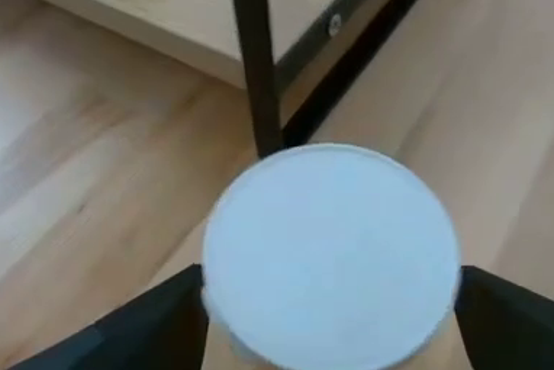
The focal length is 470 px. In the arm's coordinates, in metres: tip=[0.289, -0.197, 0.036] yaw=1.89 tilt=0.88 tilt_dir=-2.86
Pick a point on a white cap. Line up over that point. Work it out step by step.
White cap: at (334, 266)
Where the gripper would land: (334, 285)
Offset right in the image ~ -0.004 m
Offset up in the image ~ -0.007 m (measured in the arm's xy plane; from this camera angle, the point appears above the landing spot)
Image right, in the arm's axes = (cos(yaw), sin(yaw)) = (cos(1.89), sin(1.89)) = (-0.314, 0.949)
Image up, in the arm's axes = (-sin(yaw), cos(yaw)) = (-0.949, -0.314)
Move = offset right * image right + offset up * image up = -0.004 * (-0.314, 0.949) + (-0.007) * (-0.949, -0.314) = (0.008, -0.002) m
Target = tip + move = (0.289, -0.197) + (0.008, -0.002) = (0.297, -0.199) m
Length of the move = sqrt(0.008**2 + (-0.002)**2) = 0.008 m
Lined up before the move (within 0.02 m)? 0.008 < 0.02, so yes
